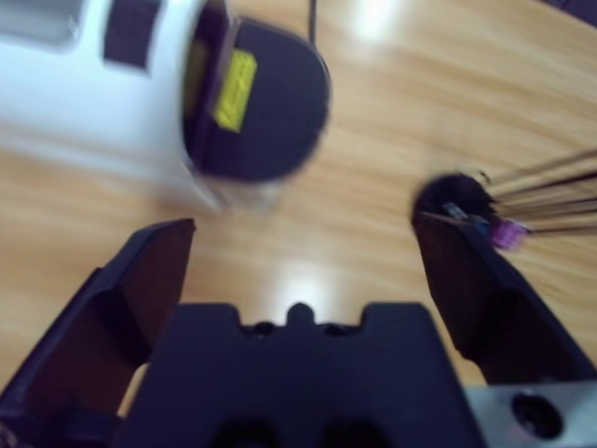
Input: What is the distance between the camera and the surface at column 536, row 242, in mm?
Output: It's roughly 399 mm from the lens.
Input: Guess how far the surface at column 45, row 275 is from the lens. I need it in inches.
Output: It's about 11.8 in away.
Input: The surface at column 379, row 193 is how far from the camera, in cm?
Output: The surface at column 379, row 193 sits about 36.8 cm away.
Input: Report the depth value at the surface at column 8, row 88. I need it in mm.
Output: Roughly 126 mm from the viewpoint.
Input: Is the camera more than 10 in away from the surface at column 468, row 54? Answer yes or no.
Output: Yes.
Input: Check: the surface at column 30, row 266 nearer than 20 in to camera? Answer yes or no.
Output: Yes.
